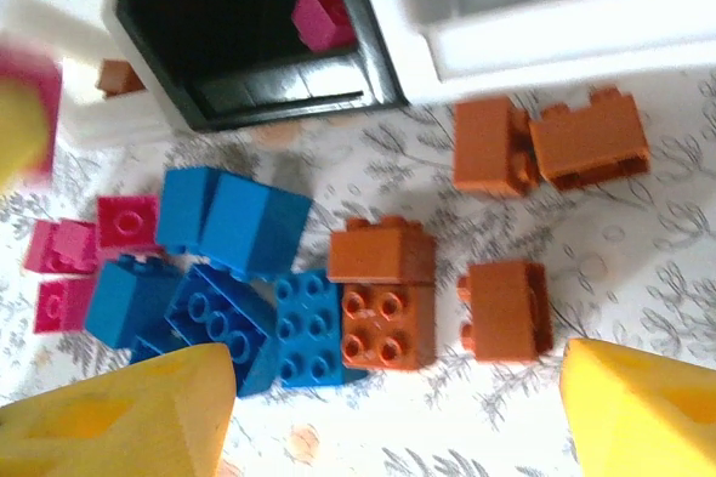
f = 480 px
Q1. camera fixed. does the brown lego near (505, 294) move left or right to get centred horizontally?
[A] left
[B] right
A1. [A] left

Q2. Horizontally in the image, is the orange brick near (386, 318) on the left or the right of the blue brick near (255, 225)?
[A] left
[B] right
A2. [B] right

Q3. With the blue brick near (255, 225) as the reference, is the orange brick near (386, 318) down or up on screen?
[A] up
[B] down
A3. [B] down

